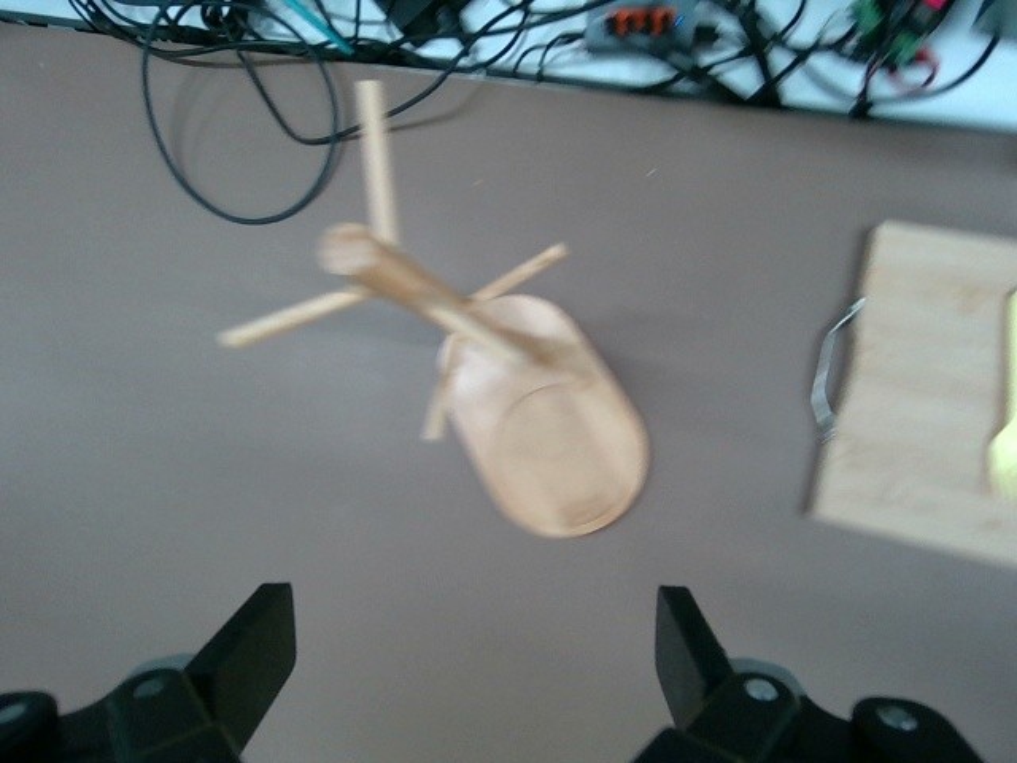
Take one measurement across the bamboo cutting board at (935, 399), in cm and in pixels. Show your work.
Real span ≈ 23.9 cm
Edges: (913, 541), (961, 233)
Apparent span = √((961 - 913)² + (541 - 233)²) = 312 px
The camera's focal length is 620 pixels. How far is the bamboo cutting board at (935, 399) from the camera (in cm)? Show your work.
Depth = focal length × real span / apparent span = 620 × 23.9 / 312 = 47.5 cm
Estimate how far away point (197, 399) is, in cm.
60.4
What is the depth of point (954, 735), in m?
0.09
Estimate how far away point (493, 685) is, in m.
0.53
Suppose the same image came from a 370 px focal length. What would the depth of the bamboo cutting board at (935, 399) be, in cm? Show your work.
Depth = focal length × real span / apparent span = 370 × 23.9 / 312 = 28.3 cm
